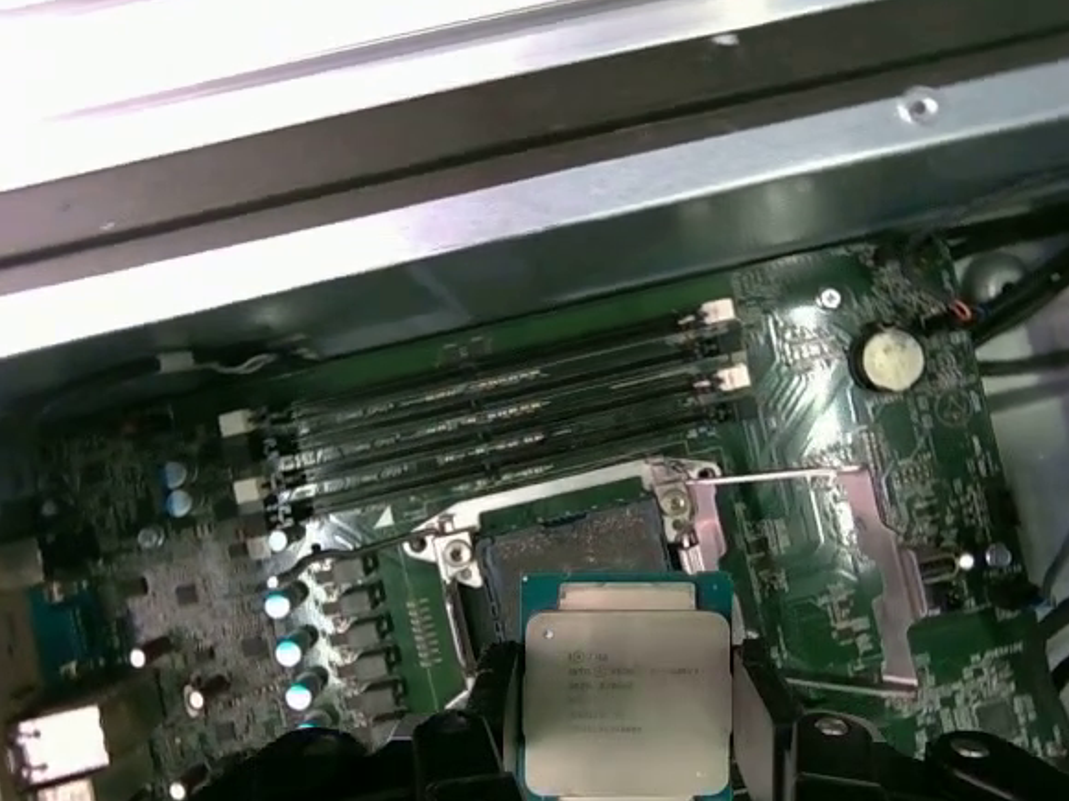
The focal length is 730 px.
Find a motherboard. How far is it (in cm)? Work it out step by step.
Location: (305, 544)
Edge pixels: (42, 553), (1007, 500)
Apparent size = √((1007 − 42)² + (553 − 500)²) = 966 px
True size ≈ 29.9 cm
Depth = focal length × true size / apparent size = 730 × 29.9 / 966 = 22.6 cm
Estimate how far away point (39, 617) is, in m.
0.219
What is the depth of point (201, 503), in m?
0.232
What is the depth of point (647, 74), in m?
0.085
